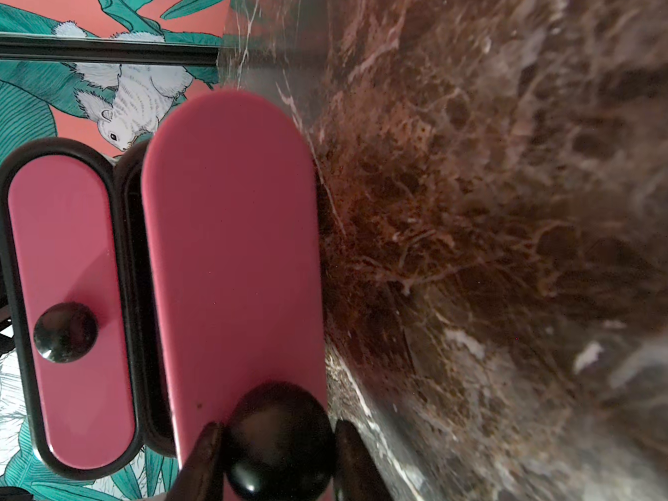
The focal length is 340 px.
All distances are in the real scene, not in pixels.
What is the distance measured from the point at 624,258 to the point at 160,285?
0.342 feet

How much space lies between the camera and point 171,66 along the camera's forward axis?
0.666 m

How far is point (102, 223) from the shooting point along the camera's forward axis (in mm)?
169

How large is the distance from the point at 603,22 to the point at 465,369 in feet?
0.292

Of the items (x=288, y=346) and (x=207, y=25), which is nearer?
(x=288, y=346)

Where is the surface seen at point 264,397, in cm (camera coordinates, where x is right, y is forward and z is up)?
(-1.9, 9.0, -3.7)

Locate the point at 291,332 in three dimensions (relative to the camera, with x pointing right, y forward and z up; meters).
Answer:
(-0.013, 0.100, -0.023)

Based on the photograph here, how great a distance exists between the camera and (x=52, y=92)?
58.2 cm

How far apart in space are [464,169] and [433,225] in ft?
0.070

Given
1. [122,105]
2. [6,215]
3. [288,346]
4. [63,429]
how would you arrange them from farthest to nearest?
[122,105] → [63,429] → [6,215] → [288,346]

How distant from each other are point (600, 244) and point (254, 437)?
3.42 inches

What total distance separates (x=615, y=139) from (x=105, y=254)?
20.8 centimetres

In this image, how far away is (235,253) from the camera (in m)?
0.090

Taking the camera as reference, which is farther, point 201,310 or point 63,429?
point 63,429

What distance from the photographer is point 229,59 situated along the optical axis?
0.503m

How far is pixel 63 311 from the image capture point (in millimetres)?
157

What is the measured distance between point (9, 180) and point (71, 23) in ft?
1.913

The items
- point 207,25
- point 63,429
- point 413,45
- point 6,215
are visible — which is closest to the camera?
point 413,45

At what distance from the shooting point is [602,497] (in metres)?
0.085

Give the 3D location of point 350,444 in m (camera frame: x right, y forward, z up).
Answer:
(0.003, 0.084, -0.044)

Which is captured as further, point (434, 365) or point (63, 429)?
point (63, 429)

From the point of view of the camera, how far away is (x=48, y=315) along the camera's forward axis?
0.503ft

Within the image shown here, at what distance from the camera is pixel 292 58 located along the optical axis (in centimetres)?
24.1
